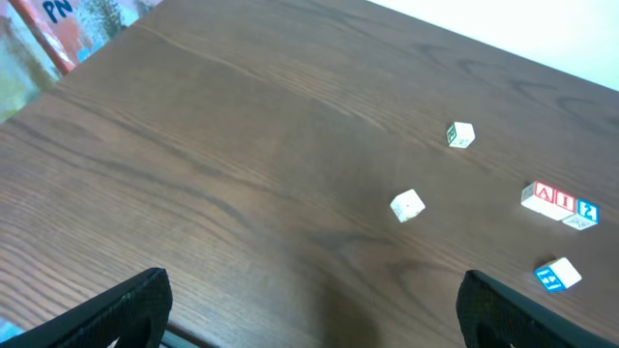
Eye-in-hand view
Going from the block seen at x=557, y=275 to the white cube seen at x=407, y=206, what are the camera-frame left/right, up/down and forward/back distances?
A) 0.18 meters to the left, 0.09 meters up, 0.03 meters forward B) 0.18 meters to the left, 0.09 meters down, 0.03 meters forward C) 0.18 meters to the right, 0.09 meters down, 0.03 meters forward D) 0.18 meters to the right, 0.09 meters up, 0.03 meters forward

A

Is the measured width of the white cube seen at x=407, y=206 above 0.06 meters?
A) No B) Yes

A

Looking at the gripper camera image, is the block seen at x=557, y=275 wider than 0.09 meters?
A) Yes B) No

B

